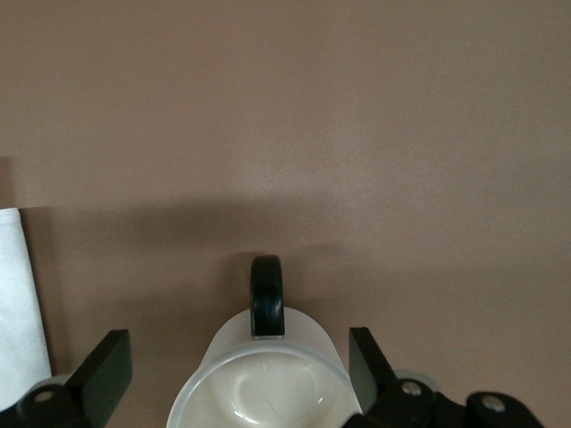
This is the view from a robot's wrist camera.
Input: How far above or below the gripper's pointing line is the handle in the wrist camera image? (Unit: centimetres)
Output: Shift 0.8 cm up to line up.
Input: left or right of the gripper, the handle?
Output: Right, that's it.
Input: By how much should the gripper move forward to bring its tips level with the handle? (Unit: centimetres)
Output: Looks like 2.1 cm.
